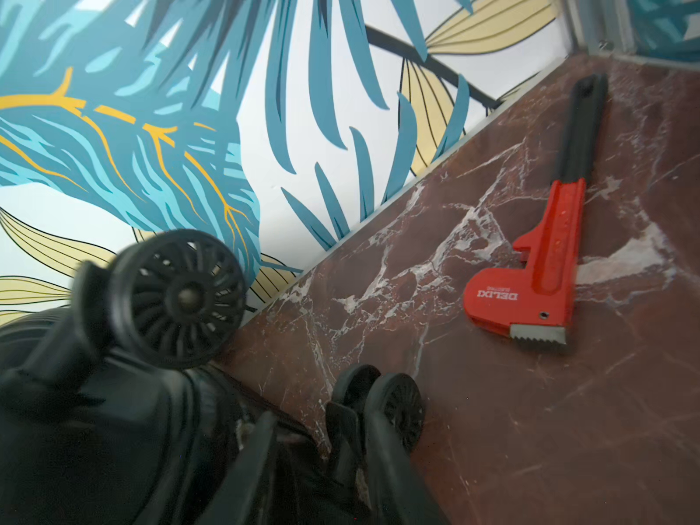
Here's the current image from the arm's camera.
[request] Depth order question: does the point at (237, 113) come after the point at (631, 323) going away from the camera? True or false?
[reply] True.
[request] Depth estimate for the point at (120, 97), please.
[reply] 295 millimeters.
[request] Distance between the point at (310, 246) and the point at (631, 323) please
[reply] 343 millimeters.
[request] Between the point at (356, 157) and the point at (210, 68), which is nearer the lens?
[reply] The point at (210, 68).
[request] Need depth of the point at (310, 246) from the camera.
[reply] 440 millimeters.
[request] Tell me how far it is between the point at (210, 68) and the point at (120, 97).
[reply] 105 millimeters.
[request] Give the depth of the point at (659, 184) relative to the camera.
[reply] 203 millimeters.
